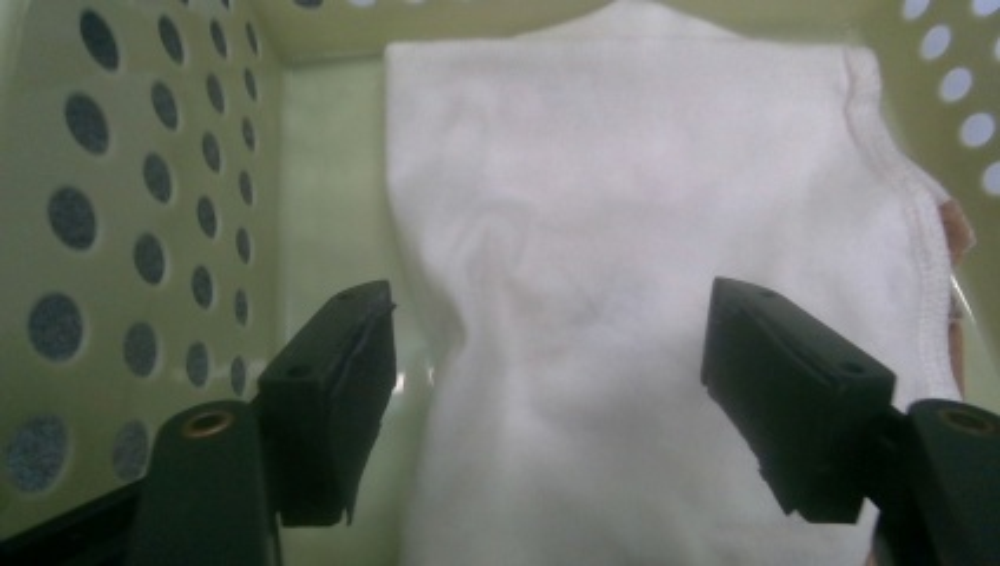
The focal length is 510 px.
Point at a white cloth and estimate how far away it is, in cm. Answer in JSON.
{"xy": [619, 170], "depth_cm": 13.9}
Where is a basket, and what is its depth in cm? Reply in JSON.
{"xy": [196, 208], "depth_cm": 9.8}
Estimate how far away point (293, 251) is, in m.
0.138
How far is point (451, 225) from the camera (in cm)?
13.0
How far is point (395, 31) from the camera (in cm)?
15.2
